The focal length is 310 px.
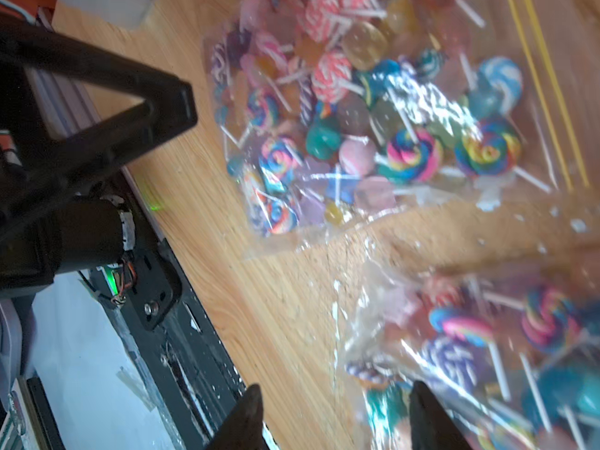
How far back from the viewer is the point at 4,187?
11.1 centimetres

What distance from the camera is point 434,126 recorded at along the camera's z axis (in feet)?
0.473

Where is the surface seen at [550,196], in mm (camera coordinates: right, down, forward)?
(115, -12, 129)

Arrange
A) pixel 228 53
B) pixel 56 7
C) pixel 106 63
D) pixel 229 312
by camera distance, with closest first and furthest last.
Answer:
pixel 106 63 < pixel 228 53 < pixel 229 312 < pixel 56 7

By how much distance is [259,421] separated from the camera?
9.2cm

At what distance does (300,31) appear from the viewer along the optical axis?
18.9cm

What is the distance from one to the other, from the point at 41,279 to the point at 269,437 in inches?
8.56

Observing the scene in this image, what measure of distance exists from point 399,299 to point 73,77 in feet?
0.510

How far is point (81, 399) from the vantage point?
46.7 centimetres

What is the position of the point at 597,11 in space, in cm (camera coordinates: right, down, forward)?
(12.4, -8.3, 11.4)

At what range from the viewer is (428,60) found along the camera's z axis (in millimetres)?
148

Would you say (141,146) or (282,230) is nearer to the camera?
(141,146)

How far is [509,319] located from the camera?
0.123 meters

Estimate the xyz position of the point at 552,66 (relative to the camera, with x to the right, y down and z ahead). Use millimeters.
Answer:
(112, -66, 124)

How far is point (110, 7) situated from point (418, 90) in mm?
284

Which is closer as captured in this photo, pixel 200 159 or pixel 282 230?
pixel 282 230

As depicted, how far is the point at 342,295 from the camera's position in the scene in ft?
0.660

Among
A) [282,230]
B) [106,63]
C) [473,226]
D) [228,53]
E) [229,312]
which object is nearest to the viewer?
[106,63]

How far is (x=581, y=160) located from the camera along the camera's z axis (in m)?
0.121

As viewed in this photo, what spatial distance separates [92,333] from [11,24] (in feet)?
1.352

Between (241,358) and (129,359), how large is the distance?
0.599 feet

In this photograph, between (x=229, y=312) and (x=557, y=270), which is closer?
(x=557, y=270)

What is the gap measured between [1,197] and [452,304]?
0.560 ft
